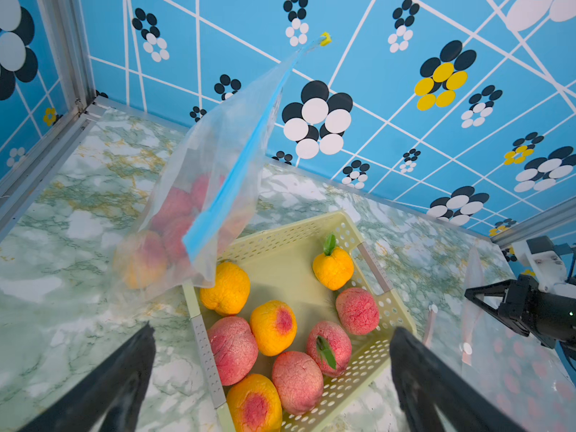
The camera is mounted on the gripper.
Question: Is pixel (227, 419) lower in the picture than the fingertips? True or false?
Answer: True.

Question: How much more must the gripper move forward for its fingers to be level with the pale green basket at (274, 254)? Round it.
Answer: Approx. 0.29 m.

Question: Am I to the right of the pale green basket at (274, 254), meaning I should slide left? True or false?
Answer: False.

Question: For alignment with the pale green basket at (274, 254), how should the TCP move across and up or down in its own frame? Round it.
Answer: 0.01 m right and 0.18 m down.

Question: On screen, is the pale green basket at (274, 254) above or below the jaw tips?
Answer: Above.

